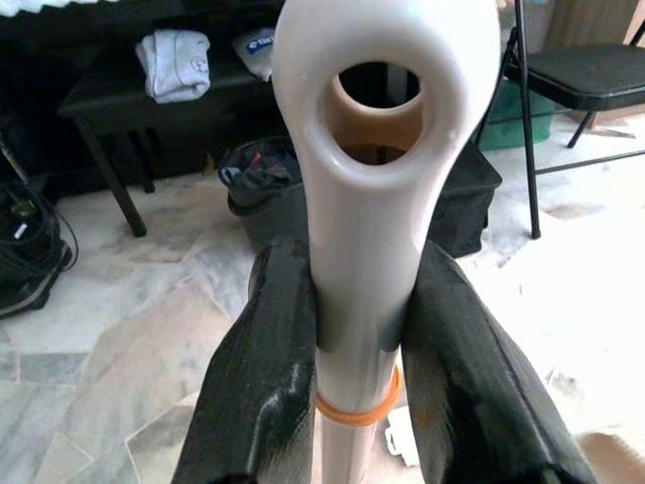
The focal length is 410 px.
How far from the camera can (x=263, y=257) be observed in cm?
9.6

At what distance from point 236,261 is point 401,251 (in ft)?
3.738

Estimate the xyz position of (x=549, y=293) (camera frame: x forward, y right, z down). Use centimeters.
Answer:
(100.4, 54.5, 13.0)

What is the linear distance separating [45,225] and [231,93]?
2.036 feet

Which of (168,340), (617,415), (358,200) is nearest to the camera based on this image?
(358,200)

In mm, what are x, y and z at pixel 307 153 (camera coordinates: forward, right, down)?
(62, -3, -13)

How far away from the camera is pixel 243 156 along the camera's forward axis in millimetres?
1070

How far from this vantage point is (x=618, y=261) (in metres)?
1.063

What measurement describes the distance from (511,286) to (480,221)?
0.180 m

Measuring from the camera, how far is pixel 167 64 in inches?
39.01

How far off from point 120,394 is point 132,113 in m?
0.667

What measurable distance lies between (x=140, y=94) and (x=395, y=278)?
110.5 centimetres

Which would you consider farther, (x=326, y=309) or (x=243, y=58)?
(x=243, y=58)

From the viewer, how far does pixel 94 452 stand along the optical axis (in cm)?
81.8

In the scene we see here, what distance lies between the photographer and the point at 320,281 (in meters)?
0.077

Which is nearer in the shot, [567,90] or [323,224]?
[323,224]

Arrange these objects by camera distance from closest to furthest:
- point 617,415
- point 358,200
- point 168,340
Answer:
point 358,200, point 617,415, point 168,340

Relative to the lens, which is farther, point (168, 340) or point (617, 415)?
point (168, 340)

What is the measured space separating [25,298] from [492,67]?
4.191 ft

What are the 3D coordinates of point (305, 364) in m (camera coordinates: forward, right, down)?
(0.064, -0.003, 0.019)

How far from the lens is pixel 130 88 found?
3.382 ft

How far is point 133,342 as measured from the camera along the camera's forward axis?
0.995 m

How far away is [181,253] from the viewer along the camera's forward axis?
121.4cm
